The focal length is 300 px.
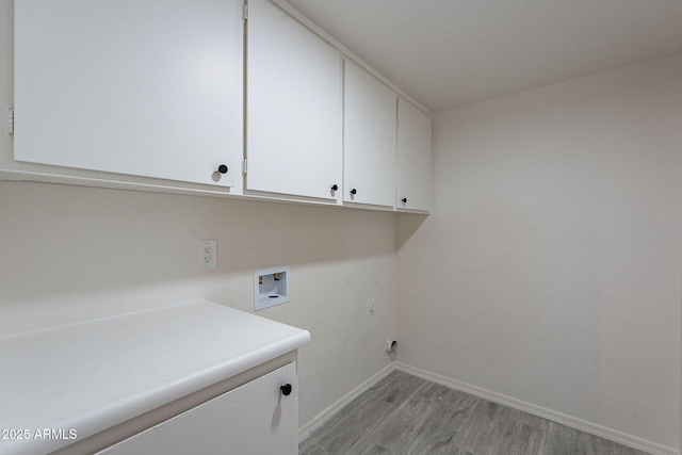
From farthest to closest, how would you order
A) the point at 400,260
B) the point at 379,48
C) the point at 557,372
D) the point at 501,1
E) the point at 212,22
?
the point at 400,260
the point at 557,372
the point at 379,48
the point at 501,1
the point at 212,22

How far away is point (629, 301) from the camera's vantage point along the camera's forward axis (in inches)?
66.9

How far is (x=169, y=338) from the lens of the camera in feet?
2.84

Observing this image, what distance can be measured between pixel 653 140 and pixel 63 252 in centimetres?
274

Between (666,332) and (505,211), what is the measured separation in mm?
1029

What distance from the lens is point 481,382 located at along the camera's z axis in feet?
7.14

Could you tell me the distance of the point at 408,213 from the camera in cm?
248

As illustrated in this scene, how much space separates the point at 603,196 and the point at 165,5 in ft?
7.53

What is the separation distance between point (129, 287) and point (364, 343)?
1615mm

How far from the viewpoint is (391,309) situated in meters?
2.53

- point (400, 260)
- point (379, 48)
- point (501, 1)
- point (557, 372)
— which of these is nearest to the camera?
point (501, 1)

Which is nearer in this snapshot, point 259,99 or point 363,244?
point 259,99

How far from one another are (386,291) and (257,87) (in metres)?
1.84

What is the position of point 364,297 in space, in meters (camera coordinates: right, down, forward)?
(0.18, 0.52, 2.21)

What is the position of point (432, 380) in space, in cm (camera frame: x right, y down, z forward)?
(72, 122, 236)

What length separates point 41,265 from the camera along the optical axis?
90cm

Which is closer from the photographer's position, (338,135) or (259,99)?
(259,99)

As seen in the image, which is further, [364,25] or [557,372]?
[557,372]

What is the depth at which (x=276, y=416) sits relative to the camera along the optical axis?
83 cm

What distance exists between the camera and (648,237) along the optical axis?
5.41ft

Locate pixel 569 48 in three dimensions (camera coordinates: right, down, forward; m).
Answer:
(1.18, -0.92, 1.54)

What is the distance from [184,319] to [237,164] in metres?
0.57

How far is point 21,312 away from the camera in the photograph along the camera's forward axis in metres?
0.87
